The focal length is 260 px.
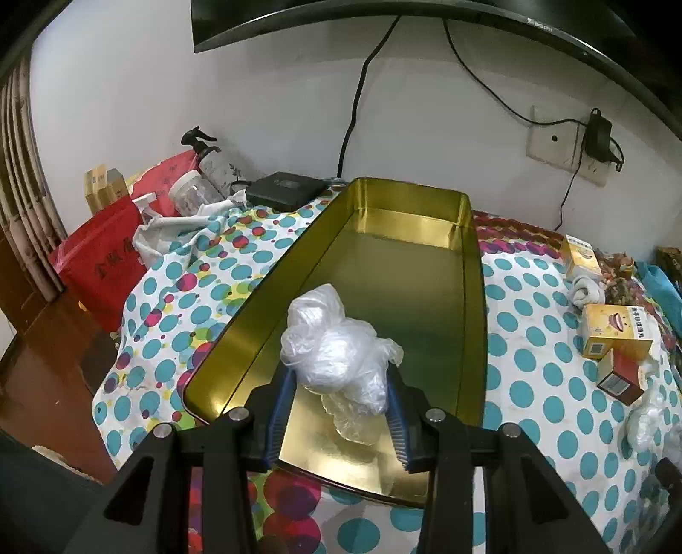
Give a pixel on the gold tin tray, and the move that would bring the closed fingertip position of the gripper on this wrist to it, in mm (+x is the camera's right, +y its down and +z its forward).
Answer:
(426,294), offset (85, -35, 106)

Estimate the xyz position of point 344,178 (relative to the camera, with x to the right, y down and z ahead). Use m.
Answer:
(0.013, -0.204, 0.429)

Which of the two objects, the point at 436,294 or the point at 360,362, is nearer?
the point at 360,362

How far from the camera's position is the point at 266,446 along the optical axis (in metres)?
0.07

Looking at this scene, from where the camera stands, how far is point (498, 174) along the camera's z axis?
1.057ft

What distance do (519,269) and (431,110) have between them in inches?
10.15

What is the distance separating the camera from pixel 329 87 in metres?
0.32

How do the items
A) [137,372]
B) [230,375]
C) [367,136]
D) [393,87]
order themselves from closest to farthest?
1. [230,375]
2. [137,372]
3. [393,87]
4. [367,136]

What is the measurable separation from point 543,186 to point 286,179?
43.9 cm

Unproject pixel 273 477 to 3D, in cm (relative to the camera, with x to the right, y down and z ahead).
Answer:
(-4.0, 11.4, 13.2)

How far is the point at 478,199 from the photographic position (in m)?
0.36

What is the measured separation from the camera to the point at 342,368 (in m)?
0.10

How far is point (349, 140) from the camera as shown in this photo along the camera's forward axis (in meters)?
0.38

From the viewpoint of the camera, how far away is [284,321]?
0.22 m

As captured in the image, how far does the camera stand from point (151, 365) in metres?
0.19

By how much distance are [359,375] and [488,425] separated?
0.12 m

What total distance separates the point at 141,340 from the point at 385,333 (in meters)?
0.24

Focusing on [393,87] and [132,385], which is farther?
[393,87]
